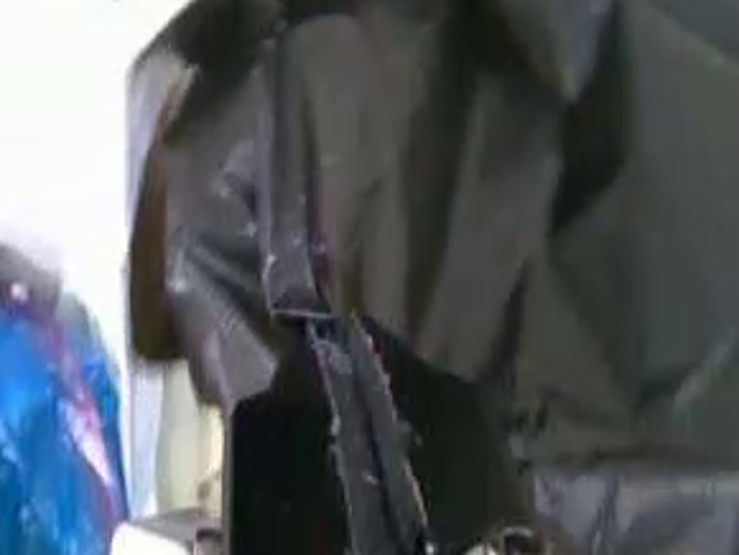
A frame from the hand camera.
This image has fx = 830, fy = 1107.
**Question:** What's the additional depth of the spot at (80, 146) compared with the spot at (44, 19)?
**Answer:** 91 millimeters

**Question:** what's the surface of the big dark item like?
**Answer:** creased, with soft folds

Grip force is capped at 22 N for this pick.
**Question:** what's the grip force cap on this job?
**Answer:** The grip force is capped at 22 N.

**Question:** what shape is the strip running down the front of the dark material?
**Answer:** long and narrow

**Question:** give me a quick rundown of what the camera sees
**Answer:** A large dark grey or black item, maybe a jacket or bag, fills most of the view, with a strap-like strip running down it. At the left edge there's a shiny blue item against a bright white background. The picture is blurry.

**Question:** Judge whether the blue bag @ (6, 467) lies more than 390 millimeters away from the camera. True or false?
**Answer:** true

